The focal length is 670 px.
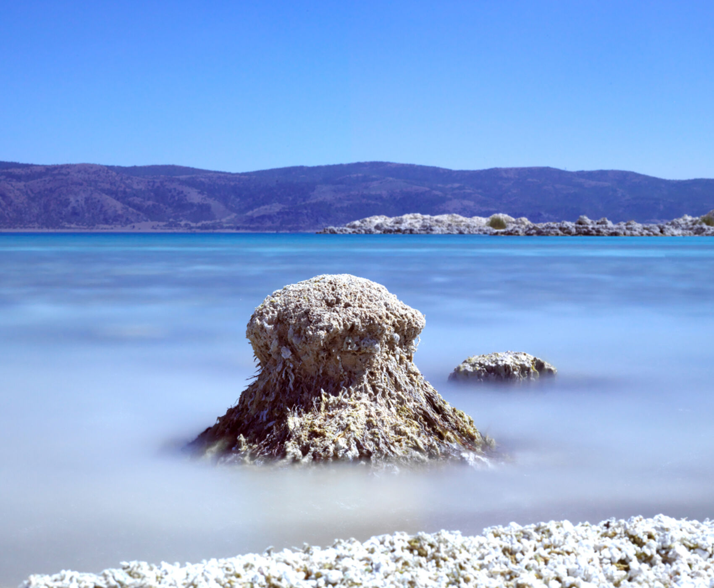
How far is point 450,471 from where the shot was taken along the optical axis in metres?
3.66

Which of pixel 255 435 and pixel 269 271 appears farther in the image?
pixel 269 271

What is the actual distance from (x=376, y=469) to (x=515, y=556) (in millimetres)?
1295

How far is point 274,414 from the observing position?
3.91 m

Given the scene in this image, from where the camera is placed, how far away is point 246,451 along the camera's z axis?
375cm

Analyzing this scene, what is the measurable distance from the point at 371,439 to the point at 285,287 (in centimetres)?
110

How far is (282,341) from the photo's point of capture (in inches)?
157

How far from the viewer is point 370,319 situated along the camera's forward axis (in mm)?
3895

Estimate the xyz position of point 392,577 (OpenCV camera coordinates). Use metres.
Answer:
(0.12, 0.92, 2.16)

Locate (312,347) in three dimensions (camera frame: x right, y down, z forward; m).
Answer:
(-0.26, 0.31, 3.86)

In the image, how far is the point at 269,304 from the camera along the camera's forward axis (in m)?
4.11

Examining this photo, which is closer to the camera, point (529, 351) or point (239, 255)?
point (529, 351)

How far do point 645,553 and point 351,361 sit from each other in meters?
1.99

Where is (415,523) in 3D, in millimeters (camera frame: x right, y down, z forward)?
(277, 1084, 3146)

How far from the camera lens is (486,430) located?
455cm

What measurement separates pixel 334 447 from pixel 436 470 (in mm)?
572

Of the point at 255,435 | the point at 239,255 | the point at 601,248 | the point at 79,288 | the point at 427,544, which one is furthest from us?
the point at 601,248

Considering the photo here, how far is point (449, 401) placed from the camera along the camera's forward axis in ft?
17.2

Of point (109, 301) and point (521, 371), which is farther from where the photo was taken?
point (109, 301)

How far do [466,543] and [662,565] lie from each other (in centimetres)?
66

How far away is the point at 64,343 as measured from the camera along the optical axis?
26.9 ft

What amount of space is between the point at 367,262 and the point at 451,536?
90.5 feet

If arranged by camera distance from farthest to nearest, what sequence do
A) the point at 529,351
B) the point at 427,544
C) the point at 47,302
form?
the point at 47,302
the point at 529,351
the point at 427,544
